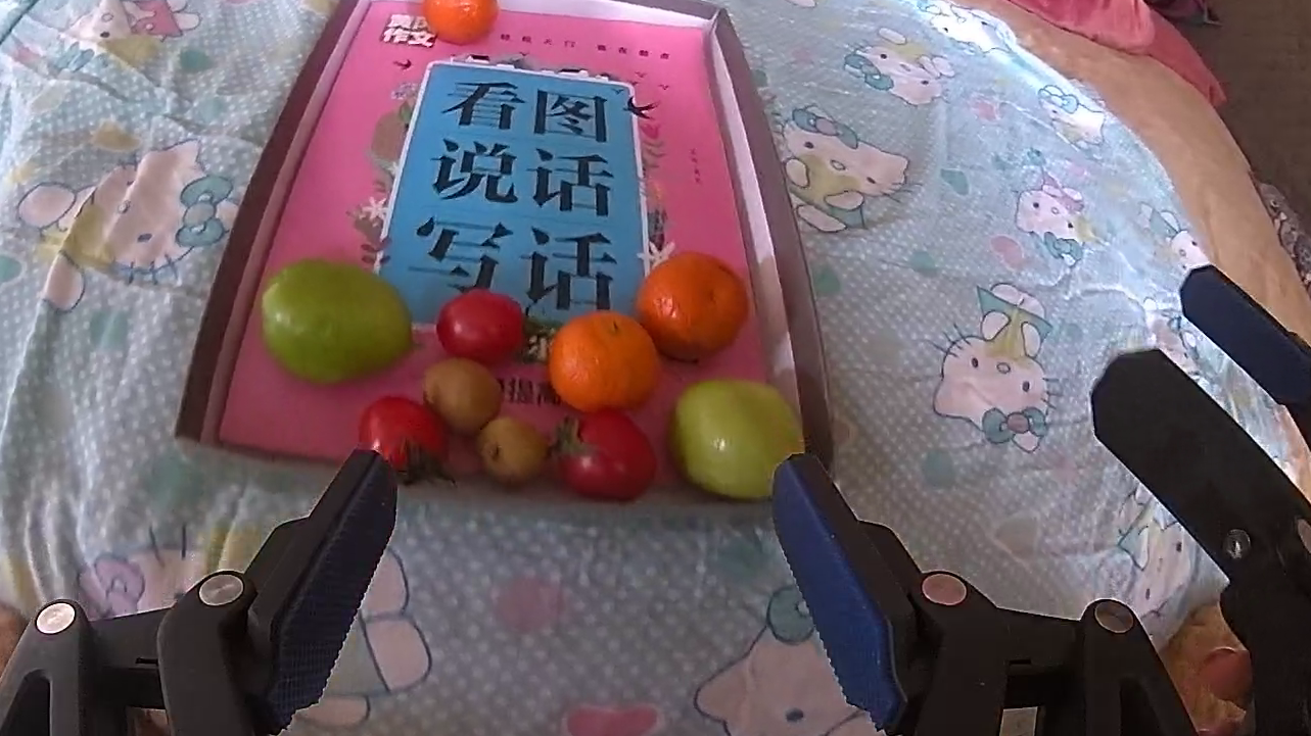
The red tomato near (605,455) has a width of 3 centimeters.
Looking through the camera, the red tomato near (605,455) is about 19 centimeters away.
